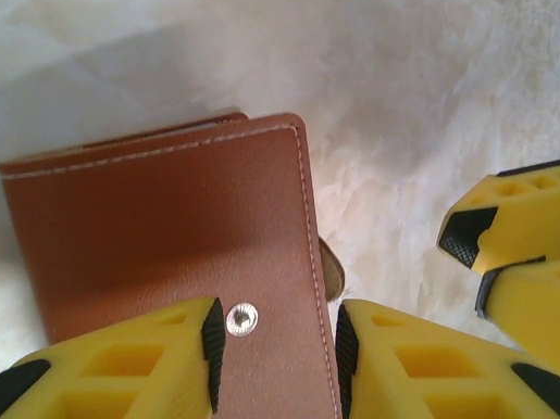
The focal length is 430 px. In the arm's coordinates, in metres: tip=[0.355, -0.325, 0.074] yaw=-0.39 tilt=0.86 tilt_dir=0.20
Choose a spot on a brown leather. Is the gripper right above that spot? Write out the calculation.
Brown leather: at (135, 224)
Where the gripper would land: (217, 292)
Error right in the picture ≈ -0.018 m
Error up in the picture ≈ 0.018 m
Picture right, in the arm's axes = (cos(yaw), sin(yaw)) = (cos(-0.39), sin(-0.39)) = (0.925, -0.380)
Picture up, in the arm's axes = (-sin(yaw), cos(yaw)) = (0.380, 0.925)
Move = error right · picture right + error up · picture up = -0.018 · (0.925, -0.380) + 0.018 · (0.380, 0.925) = (-0.010, 0.023) m
Goal = tip + move = (0.355, -0.325) + (-0.010, 0.023) = (0.345, -0.302) m
Distance to move = √((-0.010)² + 0.023²) = 0.025 m
Lined up (within 0.02 m)? 0.025 ≥ 0.02, so no
